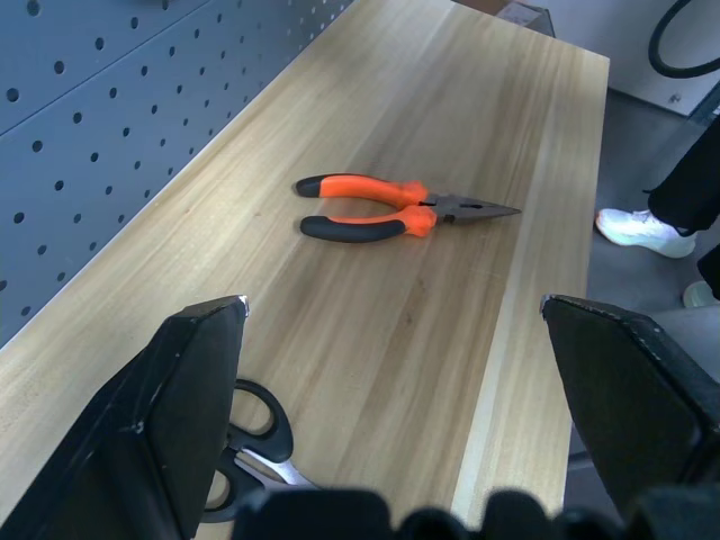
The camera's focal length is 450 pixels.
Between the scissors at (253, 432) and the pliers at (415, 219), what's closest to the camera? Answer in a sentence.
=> It's the scissors.
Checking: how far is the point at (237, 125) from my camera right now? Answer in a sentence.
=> The depth is 0.341 metres.
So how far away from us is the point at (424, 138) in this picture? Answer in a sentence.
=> It's 0.369 metres away.
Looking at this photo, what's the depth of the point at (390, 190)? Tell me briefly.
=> Looks like 0.307 metres.
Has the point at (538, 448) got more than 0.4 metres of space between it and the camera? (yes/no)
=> No.
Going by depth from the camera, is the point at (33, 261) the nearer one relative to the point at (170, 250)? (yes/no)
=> Yes.
